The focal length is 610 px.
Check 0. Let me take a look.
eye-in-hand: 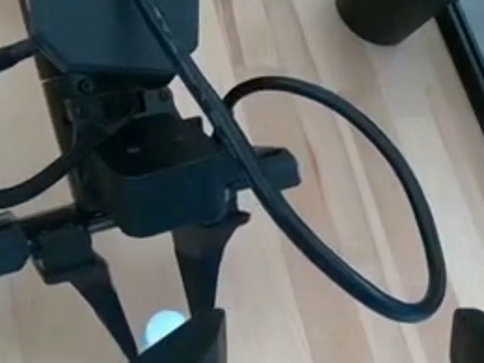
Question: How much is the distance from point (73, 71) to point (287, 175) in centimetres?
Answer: 14.7cm.

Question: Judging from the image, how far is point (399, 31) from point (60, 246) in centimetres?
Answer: 40.9cm.

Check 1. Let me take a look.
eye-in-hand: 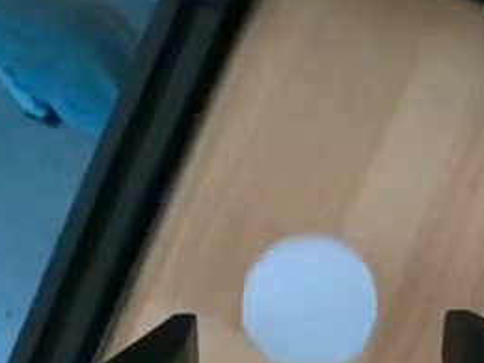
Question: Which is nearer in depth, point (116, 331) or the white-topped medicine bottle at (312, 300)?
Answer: The white-topped medicine bottle at (312, 300).

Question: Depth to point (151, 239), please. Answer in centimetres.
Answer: 18.4cm.

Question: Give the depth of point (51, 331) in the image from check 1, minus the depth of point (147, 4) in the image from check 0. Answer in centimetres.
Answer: -3.5cm.

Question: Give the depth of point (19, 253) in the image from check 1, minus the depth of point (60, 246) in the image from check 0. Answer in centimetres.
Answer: 76.3cm.

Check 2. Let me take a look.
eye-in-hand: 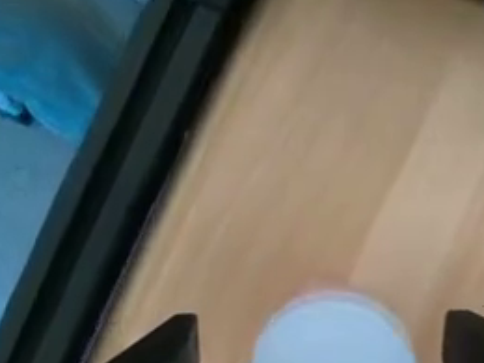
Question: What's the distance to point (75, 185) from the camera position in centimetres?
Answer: 15.5cm.

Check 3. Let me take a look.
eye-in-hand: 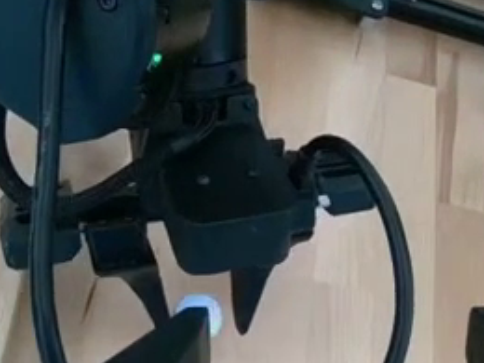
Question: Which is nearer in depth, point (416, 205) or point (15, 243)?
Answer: Point (15, 243).

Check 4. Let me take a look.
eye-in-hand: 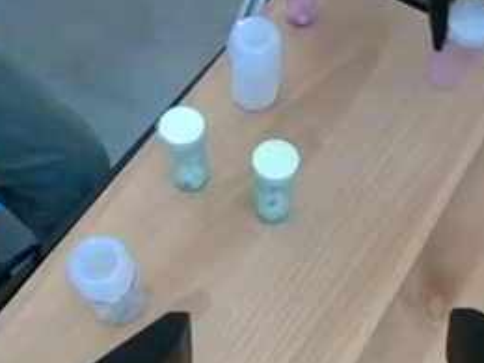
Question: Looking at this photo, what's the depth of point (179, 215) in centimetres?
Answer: 39.5cm.

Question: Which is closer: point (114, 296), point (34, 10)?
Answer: Point (114, 296).

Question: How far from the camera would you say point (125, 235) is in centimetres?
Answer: 38.8cm.

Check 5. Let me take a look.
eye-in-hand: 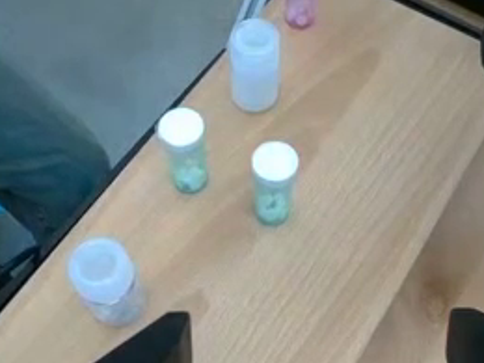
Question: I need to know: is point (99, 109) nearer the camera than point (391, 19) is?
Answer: No.

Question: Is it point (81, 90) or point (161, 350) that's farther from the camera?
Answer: Point (81, 90).

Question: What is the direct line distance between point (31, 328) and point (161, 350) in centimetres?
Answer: 30.4cm.

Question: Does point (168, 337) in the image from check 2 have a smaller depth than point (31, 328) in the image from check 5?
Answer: Yes.

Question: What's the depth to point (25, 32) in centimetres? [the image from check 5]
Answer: 167.0cm.

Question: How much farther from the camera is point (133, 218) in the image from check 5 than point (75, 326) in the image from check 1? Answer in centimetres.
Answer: 21.3cm.

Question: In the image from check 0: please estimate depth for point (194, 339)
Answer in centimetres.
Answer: 9.1cm.

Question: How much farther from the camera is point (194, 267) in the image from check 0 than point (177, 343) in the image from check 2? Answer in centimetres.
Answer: 24.9cm.

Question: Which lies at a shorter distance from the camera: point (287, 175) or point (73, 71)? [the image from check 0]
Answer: Point (73, 71).

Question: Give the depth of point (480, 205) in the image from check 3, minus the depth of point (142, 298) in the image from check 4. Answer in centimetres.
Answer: 11.2cm.

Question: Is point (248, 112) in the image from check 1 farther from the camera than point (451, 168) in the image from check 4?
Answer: No.

